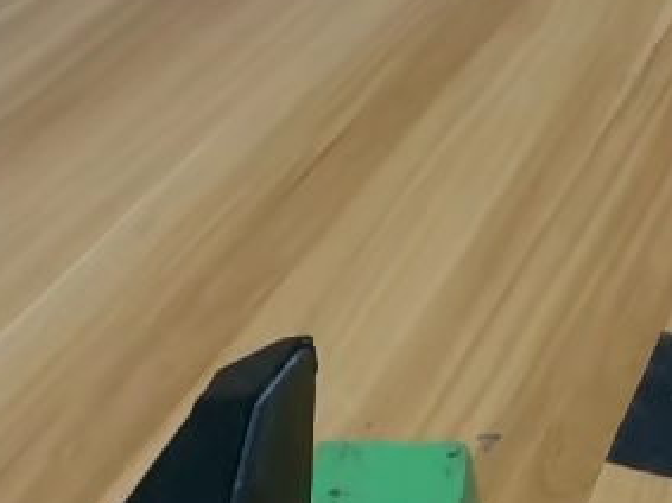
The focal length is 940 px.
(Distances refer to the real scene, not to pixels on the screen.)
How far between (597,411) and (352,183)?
0.149 m

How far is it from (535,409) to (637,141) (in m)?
0.143

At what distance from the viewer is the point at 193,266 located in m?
0.360

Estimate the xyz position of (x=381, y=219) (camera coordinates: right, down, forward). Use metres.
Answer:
(0.018, -0.012, 0.362)

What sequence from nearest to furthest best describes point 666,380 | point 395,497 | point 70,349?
point 395,497
point 666,380
point 70,349

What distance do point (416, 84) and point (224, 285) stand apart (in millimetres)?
139

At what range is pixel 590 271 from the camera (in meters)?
0.320

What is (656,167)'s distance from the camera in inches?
13.96

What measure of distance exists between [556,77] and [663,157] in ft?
0.244

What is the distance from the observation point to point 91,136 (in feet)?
1.433

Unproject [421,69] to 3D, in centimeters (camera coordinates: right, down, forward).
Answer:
(4.0, -8.3, 43.5)

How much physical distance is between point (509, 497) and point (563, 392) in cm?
4.2

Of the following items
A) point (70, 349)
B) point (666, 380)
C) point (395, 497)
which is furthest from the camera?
point (70, 349)

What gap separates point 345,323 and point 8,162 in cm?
19.0

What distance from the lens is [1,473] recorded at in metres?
0.302

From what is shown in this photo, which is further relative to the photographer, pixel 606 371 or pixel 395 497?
pixel 606 371

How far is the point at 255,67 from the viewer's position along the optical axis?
458 millimetres

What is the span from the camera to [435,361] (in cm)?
30.2

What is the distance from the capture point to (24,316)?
356 mm

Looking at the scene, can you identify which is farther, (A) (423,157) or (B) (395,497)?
(A) (423,157)

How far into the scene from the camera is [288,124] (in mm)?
419

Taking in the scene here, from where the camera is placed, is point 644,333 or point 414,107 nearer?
point 644,333

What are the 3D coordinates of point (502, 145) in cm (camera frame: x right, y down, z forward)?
(6.8, -4.3, 38.3)
